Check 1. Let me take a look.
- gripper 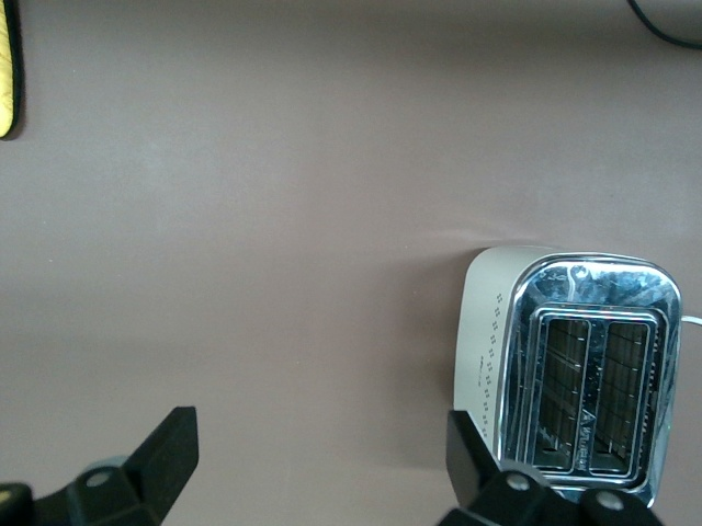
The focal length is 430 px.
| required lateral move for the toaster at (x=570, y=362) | Right |
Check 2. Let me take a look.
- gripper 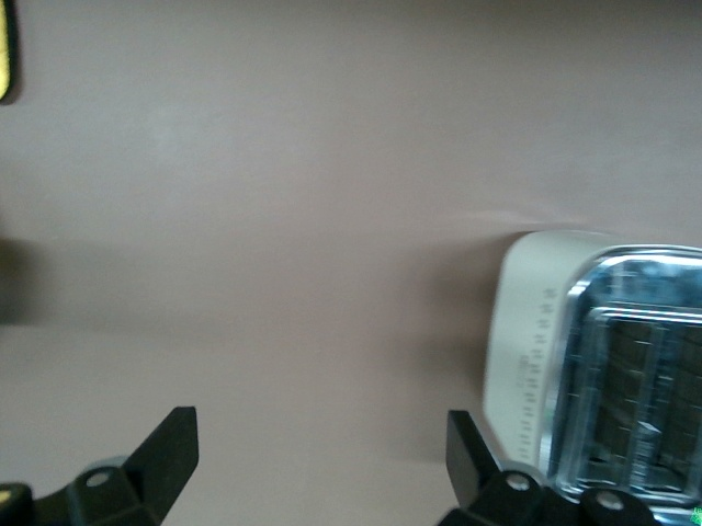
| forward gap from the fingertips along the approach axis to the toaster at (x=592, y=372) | 0.151 m |
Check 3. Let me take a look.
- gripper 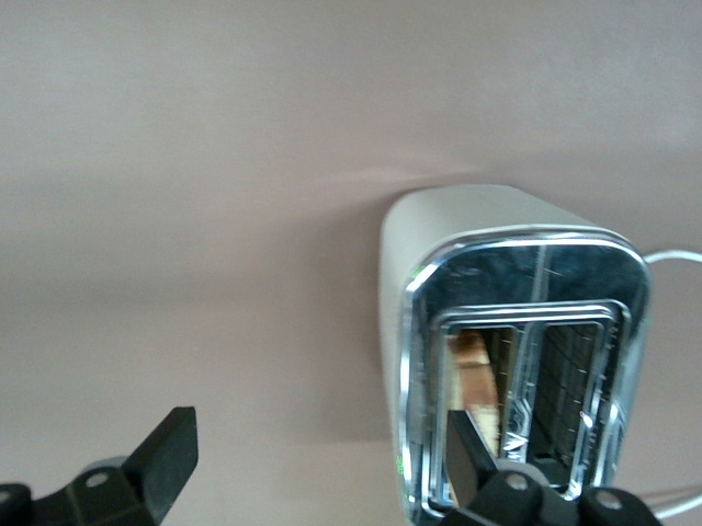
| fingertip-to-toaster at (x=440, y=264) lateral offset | 0.060 m to the right |
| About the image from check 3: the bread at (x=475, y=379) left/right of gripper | Right |
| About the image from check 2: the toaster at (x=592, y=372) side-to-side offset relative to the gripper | 0.194 m to the right |
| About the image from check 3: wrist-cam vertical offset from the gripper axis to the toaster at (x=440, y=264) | 0.051 m up |
